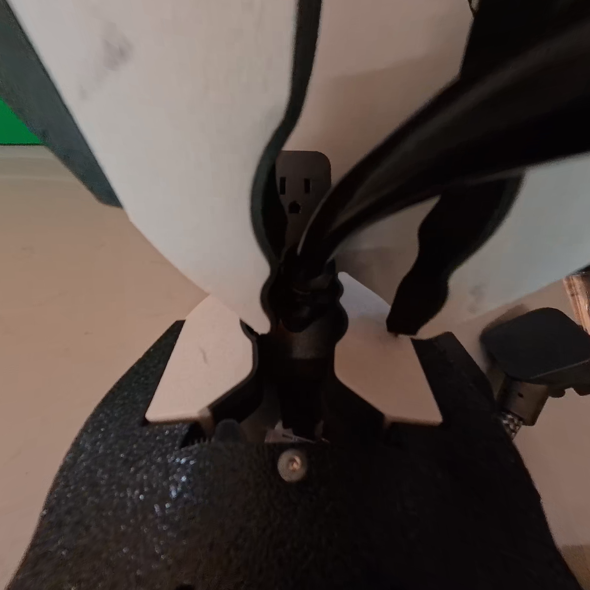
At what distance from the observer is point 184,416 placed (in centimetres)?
6.1

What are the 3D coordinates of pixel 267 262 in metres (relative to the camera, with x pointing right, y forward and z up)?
(-0.005, 0.049, 0.006)

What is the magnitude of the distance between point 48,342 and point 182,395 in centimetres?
13.2

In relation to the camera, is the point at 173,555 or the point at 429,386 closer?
the point at 173,555

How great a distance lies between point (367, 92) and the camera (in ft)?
0.569

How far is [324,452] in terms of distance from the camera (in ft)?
0.167

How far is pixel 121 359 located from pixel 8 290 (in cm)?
8.2

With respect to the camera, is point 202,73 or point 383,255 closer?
point 202,73

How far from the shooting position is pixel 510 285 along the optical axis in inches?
1.89

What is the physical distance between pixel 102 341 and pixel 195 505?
133mm

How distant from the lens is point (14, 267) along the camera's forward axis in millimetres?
149

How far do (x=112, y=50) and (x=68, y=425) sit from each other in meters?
0.174

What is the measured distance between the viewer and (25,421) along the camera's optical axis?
0.131 metres

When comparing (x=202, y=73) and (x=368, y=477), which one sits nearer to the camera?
(x=202, y=73)

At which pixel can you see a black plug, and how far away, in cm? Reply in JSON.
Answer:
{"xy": [303, 348], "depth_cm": 10.3}

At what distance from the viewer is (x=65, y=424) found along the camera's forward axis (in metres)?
0.131

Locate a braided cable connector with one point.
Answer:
[517,399]

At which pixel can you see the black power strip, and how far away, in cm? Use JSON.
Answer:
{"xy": [301, 188], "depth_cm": 10.6}

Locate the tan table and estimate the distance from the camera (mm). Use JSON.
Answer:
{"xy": [64, 287], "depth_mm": 146}

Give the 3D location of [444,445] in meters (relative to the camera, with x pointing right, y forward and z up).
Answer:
(0.034, 0.056, -0.034)

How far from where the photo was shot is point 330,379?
0.074 m
